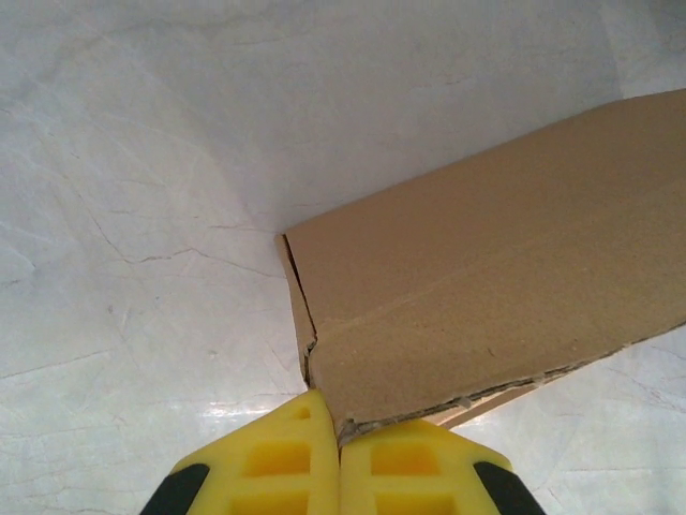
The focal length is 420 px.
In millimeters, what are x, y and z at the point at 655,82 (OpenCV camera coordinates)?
(192, -106, 251)

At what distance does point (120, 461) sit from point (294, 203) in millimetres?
176

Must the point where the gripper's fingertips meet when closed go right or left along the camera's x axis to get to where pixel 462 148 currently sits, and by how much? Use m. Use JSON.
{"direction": "right", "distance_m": 0.071}

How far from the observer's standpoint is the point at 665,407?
0.898 ft

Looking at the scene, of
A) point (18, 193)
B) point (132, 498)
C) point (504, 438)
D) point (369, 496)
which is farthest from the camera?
point (504, 438)

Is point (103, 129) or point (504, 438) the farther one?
point (504, 438)

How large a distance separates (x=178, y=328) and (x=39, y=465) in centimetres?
10.8

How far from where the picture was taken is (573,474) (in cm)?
27.1

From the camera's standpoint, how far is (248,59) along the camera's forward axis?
22.3 centimetres

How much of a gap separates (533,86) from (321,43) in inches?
4.91

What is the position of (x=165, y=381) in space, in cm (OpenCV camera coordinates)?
(-9.6, 6.9, 23.5)

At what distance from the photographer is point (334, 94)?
230 millimetres

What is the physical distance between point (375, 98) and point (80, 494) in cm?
27.8

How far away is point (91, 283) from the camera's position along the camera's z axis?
0.225 metres

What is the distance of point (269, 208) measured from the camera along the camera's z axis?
23.2 cm

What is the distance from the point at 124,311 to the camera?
0.229 meters

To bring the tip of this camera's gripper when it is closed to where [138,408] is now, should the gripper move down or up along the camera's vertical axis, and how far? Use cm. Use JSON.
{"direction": "down", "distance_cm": 4.9}

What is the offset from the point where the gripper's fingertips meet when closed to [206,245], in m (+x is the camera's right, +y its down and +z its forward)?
(-0.072, -0.043, 0.138)

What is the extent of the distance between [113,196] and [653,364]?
34.3 cm

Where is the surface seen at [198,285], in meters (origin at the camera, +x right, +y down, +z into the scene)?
(-0.076, 0.015, 0.232)

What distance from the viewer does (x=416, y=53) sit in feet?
0.764

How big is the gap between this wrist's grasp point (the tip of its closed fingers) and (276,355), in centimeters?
15.4

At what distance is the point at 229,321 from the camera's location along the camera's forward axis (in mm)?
236

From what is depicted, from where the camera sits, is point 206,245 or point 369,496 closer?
point 369,496

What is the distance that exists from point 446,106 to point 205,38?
13.6cm

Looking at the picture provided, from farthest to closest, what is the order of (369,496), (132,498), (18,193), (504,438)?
1. (504,438)
2. (132,498)
3. (18,193)
4. (369,496)
